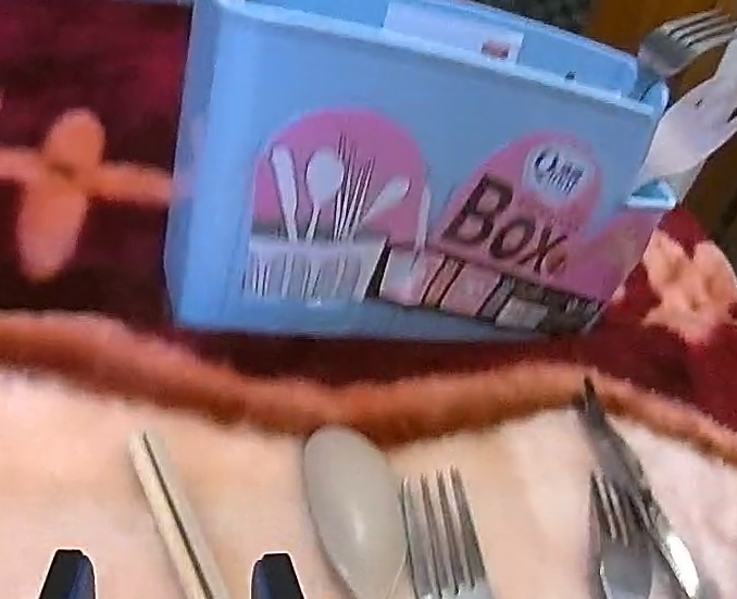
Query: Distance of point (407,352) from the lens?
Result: Around 235mm.
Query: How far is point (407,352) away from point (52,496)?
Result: Around 130mm.
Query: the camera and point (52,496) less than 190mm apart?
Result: Yes.
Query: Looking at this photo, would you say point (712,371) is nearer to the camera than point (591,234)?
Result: No.
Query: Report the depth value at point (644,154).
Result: Around 218mm.
